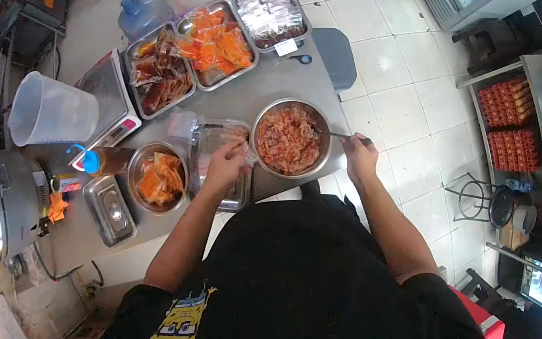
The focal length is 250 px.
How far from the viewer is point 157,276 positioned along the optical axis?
0.419m

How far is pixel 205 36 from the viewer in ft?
2.243

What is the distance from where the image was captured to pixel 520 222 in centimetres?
110.2

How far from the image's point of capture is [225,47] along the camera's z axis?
2.159 ft

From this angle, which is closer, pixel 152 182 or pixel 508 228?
pixel 152 182

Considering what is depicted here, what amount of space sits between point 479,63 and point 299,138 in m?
1.890

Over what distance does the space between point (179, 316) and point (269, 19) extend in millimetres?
752

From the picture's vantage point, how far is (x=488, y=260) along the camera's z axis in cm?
148.5

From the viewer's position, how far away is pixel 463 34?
1325 millimetres

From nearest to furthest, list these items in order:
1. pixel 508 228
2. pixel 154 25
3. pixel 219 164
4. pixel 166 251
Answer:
pixel 166 251
pixel 219 164
pixel 154 25
pixel 508 228

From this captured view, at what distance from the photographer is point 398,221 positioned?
455 mm

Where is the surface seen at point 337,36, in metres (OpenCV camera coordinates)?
(0.322, -0.677, 1.099)

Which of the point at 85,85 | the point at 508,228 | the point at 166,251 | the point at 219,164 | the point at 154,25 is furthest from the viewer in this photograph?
the point at 508,228

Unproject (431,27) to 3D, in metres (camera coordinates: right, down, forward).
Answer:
(1.246, -1.179, 1.442)

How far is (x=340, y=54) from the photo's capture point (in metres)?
1.077

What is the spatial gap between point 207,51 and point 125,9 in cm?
53.8

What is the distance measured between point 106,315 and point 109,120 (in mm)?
1532

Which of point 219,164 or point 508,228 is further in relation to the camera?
point 508,228

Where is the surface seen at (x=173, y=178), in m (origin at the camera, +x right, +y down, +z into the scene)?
(-0.283, 0.022, 0.683)

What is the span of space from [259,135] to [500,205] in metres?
1.516

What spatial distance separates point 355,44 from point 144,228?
1.680 meters

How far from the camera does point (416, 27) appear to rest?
146.2 centimetres

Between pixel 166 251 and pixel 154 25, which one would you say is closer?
pixel 166 251
